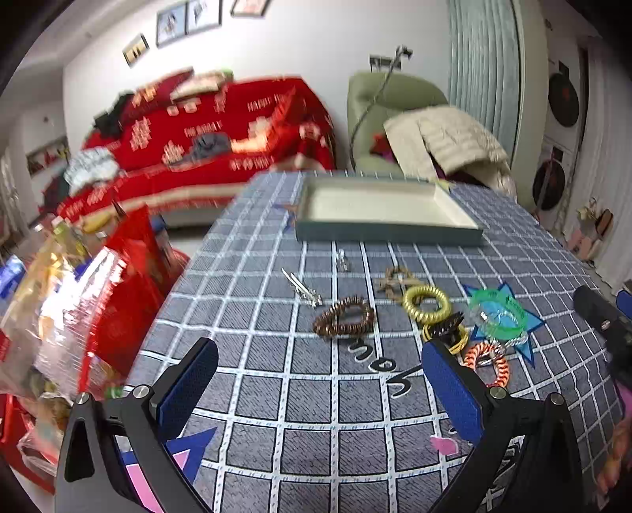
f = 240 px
The point at (318,120) — depth?
Answer: 1430 millimeters
The point at (283,91) — depth?
Answer: 1332 millimeters
The point at (476,367) — depth?
Answer: 175 millimeters
The point at (374,417) — depth?
Answer: 153 millimeters
The point at (155,240) — depth?
Answer: 494 millimeters
The point at (392,98) — depth?
Answer: 1150 millimeters
Tell me how far it is between the point at (318,120) and the point at (227,175).
Answer: 787 millimeters
